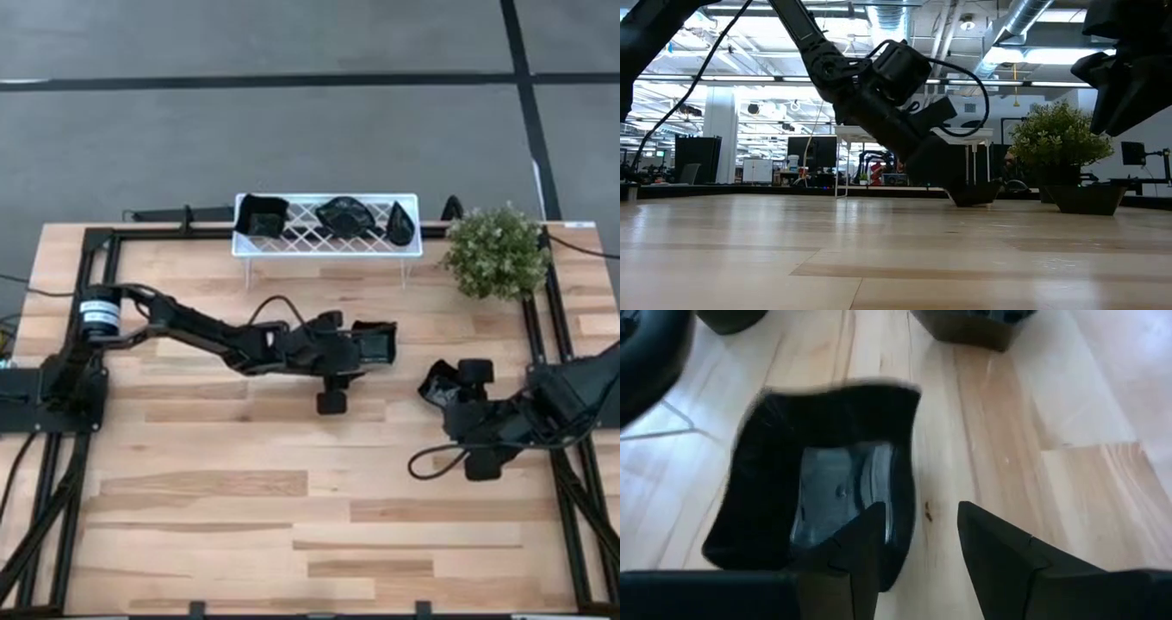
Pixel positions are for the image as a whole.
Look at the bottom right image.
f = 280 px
hmm, the square black plate at (822, 482)... left of my hand or right? Tell me briefly.
=> That's left.
Tell me the along-axis distance from the gripper's tips to the square black plate at (822, 482). Tell me briefly.
=> 0.034 m.
